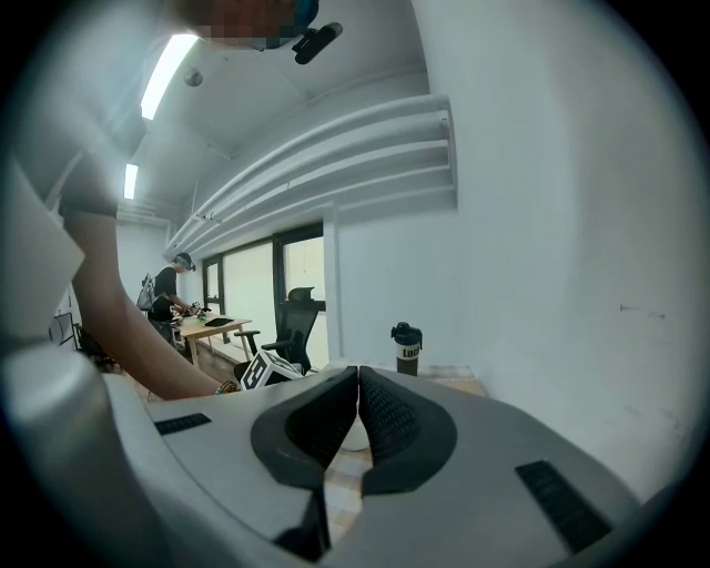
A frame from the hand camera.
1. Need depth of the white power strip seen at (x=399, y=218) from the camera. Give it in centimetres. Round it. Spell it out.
white power strip not visible
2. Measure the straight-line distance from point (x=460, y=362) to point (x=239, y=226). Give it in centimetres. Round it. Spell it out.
two hundred ninety-four centimetres
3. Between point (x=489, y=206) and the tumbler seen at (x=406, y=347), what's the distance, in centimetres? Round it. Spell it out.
fifty-eight centimetres
